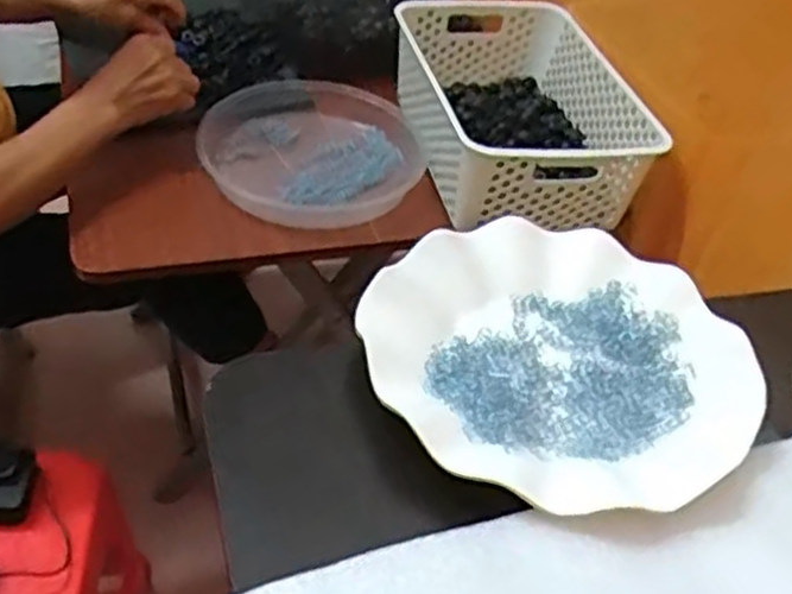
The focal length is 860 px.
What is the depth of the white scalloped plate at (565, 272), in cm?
42.3
